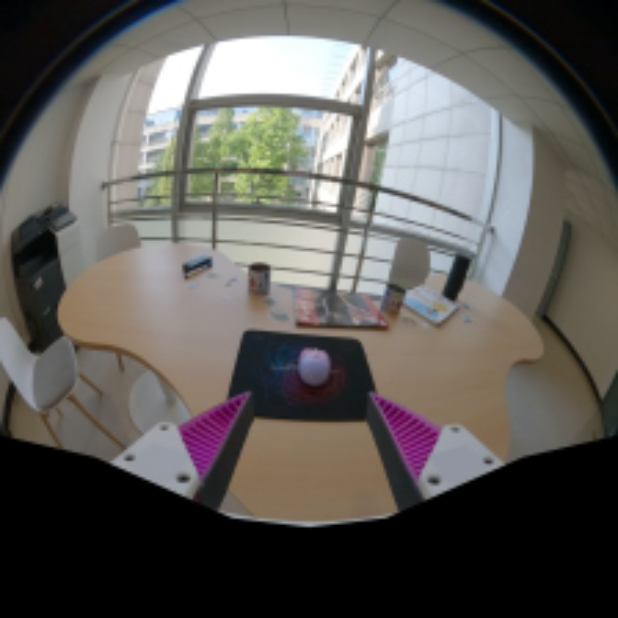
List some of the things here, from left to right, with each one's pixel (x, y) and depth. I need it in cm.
1. white chair: [122, 238], 120.3 cm
2. small black box: [197, 263], 83.5 cm
3. patterned mug: [257, 274], 70.9 cm
4. black mouse pad: [266, 360], 51.3 cm
5. white computer mouse: [313, 365], 46.2 cm
6. red magazine: [313, 307], 72.3 cm
7. patterned mug: [393, 296], 74.2 cm
8. white chair: [412, 260], 167.3 cm
9. white book: [423, 302], 87.4 cm
10. black cylindrical bottle: [462, 263], 88.5 cm

